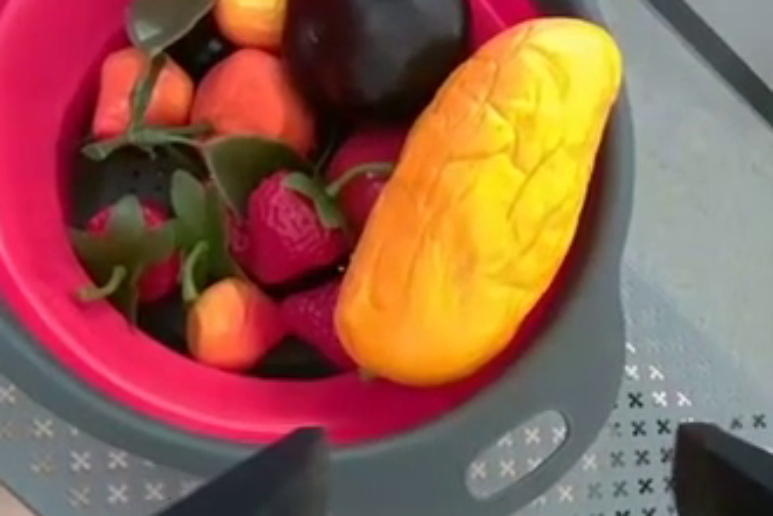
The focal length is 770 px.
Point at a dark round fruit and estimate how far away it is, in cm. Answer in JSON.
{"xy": [375, 1], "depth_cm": 21.7}
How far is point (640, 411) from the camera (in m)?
0.31
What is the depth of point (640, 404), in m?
0.31
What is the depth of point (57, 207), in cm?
23.1
